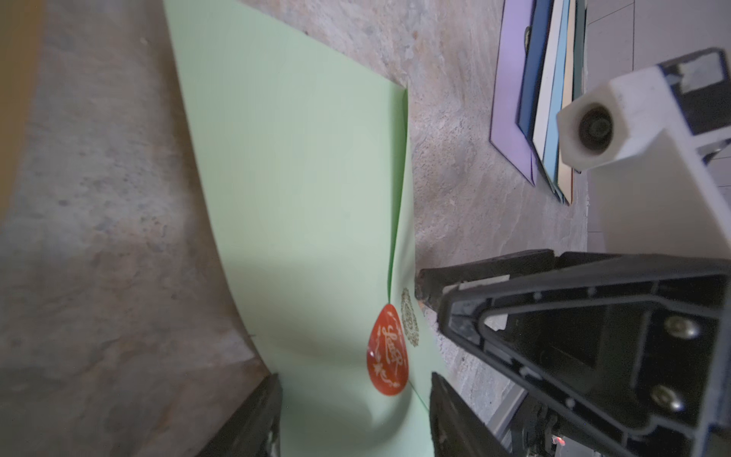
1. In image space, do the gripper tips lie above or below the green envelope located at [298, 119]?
below
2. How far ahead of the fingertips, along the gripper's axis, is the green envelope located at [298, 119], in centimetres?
~4cm
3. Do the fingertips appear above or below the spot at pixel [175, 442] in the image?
above
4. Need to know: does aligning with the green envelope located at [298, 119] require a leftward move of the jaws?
yes
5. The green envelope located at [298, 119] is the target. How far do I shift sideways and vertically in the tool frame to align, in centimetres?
left 2cm, up 8cm
